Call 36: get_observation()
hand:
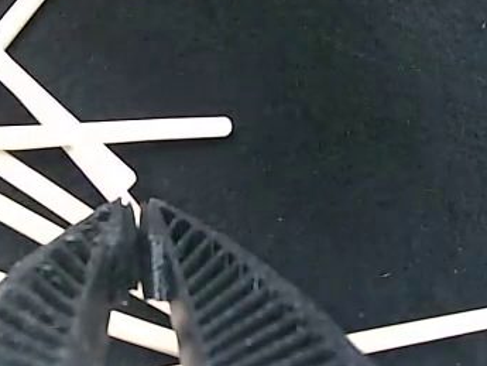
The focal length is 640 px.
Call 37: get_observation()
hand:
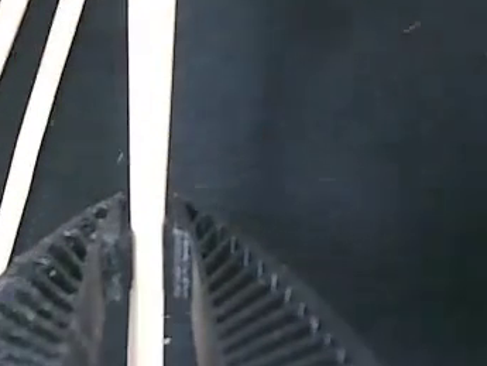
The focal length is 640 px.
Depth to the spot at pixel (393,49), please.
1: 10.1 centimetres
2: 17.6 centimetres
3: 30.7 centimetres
2
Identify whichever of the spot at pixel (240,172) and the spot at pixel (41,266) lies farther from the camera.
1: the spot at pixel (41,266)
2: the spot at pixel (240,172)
2
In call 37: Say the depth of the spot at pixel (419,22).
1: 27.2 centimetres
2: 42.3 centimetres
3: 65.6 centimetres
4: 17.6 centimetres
4
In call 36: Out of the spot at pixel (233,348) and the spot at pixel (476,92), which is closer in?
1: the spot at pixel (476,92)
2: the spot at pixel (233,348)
2
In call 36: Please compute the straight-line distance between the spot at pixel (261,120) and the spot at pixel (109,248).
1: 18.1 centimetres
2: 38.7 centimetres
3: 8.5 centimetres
3
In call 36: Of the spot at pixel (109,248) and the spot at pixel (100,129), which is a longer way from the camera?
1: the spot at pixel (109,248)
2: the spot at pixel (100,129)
2
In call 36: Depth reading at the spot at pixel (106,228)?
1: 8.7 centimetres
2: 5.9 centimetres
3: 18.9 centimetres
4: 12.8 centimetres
4
